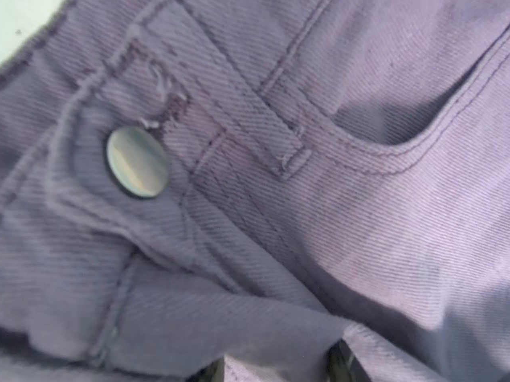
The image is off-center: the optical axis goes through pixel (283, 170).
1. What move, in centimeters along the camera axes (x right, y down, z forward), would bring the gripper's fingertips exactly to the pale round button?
-3.8, -6.0, -1.7
